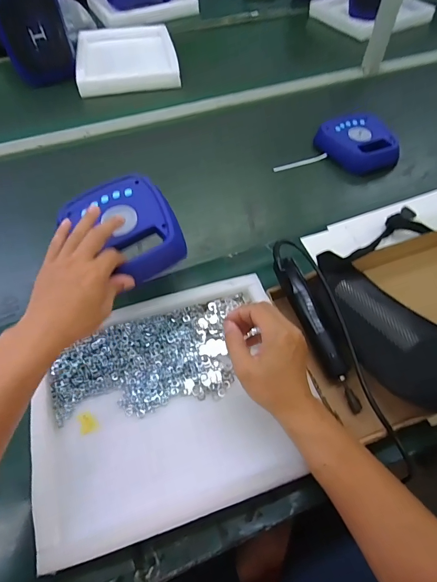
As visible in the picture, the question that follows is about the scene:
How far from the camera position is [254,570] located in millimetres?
724

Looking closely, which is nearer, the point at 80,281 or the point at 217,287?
the point at 80,281

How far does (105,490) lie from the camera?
0.426 metres

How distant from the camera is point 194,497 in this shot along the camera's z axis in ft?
1.420

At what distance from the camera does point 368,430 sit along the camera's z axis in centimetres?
46.5

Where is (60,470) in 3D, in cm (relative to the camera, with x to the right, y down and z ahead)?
(-18.7, 21.3, 42.4)

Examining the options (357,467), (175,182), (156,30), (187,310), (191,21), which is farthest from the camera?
(191,21)

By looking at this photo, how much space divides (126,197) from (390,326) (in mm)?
438

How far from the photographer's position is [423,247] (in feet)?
2.156

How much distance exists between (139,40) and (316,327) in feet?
3.544

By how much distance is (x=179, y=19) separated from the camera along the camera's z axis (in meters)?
1.290

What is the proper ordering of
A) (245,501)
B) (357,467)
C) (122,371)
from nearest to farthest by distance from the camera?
1. (357,467)
2. (245,501)
3. (122,371)

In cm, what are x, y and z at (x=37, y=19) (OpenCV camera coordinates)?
(-46.9, -70.3, 92.6)

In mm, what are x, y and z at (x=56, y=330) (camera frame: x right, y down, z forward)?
(-173, 42, 382)

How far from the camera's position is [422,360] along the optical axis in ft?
1.590

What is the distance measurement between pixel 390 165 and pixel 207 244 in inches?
18.46

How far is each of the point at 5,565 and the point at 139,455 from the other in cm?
17.6

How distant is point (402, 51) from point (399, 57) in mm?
21

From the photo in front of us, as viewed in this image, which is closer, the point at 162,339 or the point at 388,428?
the point at 388,428

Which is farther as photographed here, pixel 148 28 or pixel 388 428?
pixel 148 28

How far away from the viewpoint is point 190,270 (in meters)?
0.647

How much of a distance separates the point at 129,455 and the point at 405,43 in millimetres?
1621

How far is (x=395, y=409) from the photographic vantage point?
45.8cm
